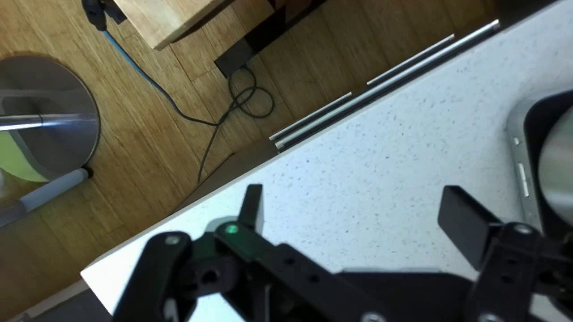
Query: Is distance camera to the kettle @ (559,172) smaller than 0.5 feet? Yes or no?
Result: No.
Query: What is the distance between the camera and point (507,212)?
Result: Approx. 1.3 feet.
Query: I want to know how far point (437,33) is from the camera.
Result: Approx. 4.0 feet.
Query: How far from the kettle @ (559,172) is point (132,233)?
Result: Approx. 4.7 feet.
Query: how far apart point (97,135) and point (11,195)
Result: Approx. 1.5 feet.
Query: Which is the far one, point (208,268) or point (132,233)?
Result: Point (132,233).
Query: camera to point (11,195) distance pls
Result: Approx. 4.4 feet.
Query: How far does the camera sit from point (322,50)?
Result: Approx. 4.0 feet.
